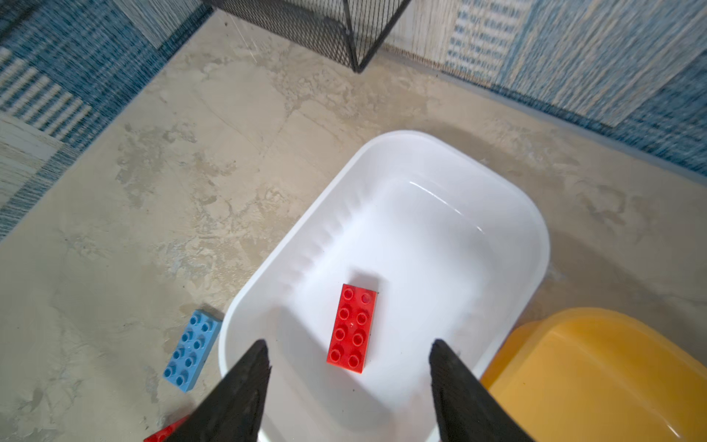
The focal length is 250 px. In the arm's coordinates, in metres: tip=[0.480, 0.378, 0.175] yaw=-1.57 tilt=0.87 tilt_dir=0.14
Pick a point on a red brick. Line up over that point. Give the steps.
Red brick: at (351, 328)
Spot straight below the gripper: (372, 340)
Offset right in the image ≈ -0.017 m
Offset up in the image ≈ 0.010 m
Image right, in the arm's axes = (cos(yaw), sin(yaw)) = (cos(-1.57), sin(-1.57)) = (0.001, -1.000)
Image up, in the arm's axes = (-sin(yaw), cos(yaw)) = (1.000, 0.001)
Move = offset right × image right + offset up × image up = -0.017 × (0.001, -1.000) + 0.010 × (1.000, 0.001) = (0.010, 0.017) m
Goal = tip + move = (0.480, 0.378) + (0.010, 0.017) = (0.490, 0.395) m
Distance to move = √(0.010² + 0.017²) = 0.01972 m
Lined up to begin with (within 0.02 m)? 0.01972 < 0.02, so yes
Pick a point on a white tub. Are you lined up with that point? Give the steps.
White tub: at (440, 229)
Spot straight below the gripper: (372, 340)
Offset right in the image ≈ 0.071 m
Offset up in the image ≈ 0.095 m
Image right, in the arm's axes = (cos(yaw), sin(yaw)) = (cos(-1.57), sin(-1.57)) = (0.001, -1.000)
Image up, in the arm's axes = (-sin(yaw), cos(yaw)) = (1.000, 0.001)
Move = offset right × image right + offset up × image up = 0.071 × (0.001, -1.000) + 0.095 × (1.000, 0.001) = (0.095, -0.071) m
Goal = tip + move = (0.480, 0.378) + (0.095, -0.071) = (0.575, 0.307) m
Distance to move = √(0.095² + (-0.071)²) = 0.119 m
Lined up (within 0.02 m)? 0.119 ≥ 0.02, so no
